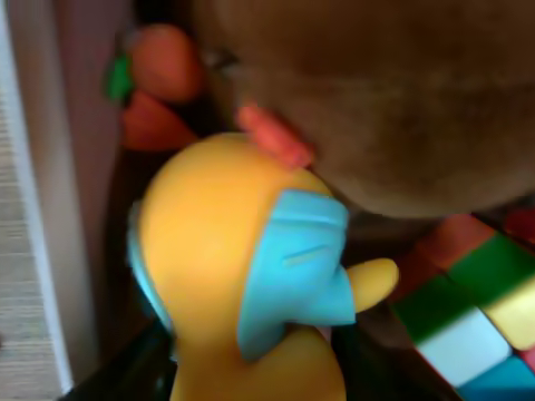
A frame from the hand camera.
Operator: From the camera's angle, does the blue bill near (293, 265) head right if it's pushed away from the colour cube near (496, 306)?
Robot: No
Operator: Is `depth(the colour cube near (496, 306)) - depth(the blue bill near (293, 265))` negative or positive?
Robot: Positive
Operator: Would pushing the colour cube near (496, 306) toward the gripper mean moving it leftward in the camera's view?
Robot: Yes
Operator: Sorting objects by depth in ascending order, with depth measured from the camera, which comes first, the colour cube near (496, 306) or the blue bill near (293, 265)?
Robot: The blue bill
